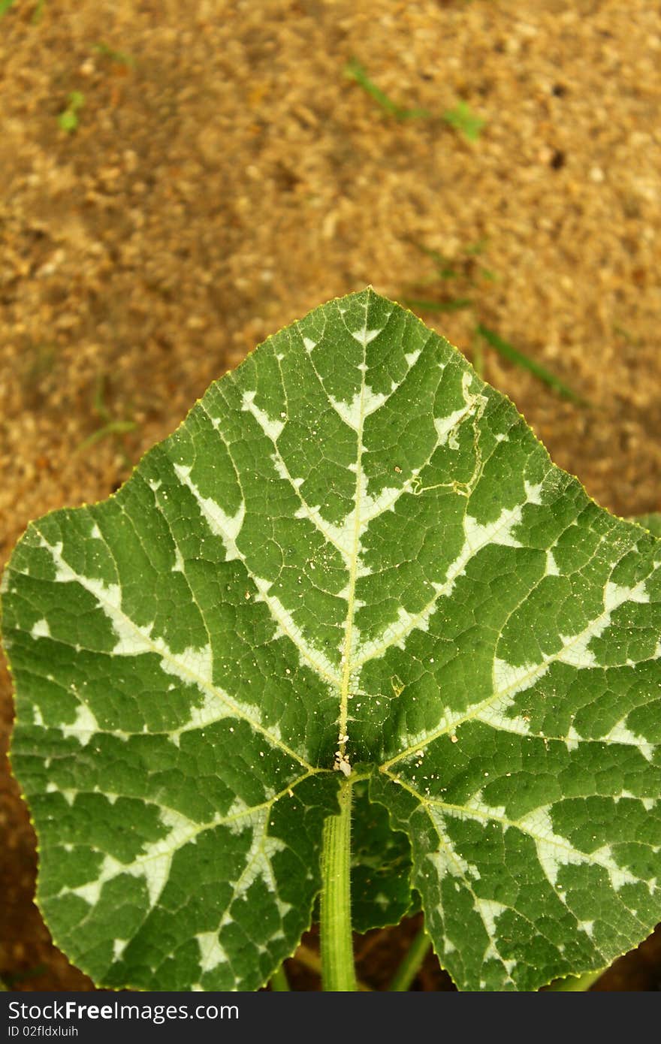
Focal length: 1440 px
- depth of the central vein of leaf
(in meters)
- Looks like 0.388m.
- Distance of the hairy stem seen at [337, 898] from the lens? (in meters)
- Maybe 0.397m.
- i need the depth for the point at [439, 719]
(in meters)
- It's about 0.392m away.
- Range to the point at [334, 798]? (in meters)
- Roughly 0.388m.
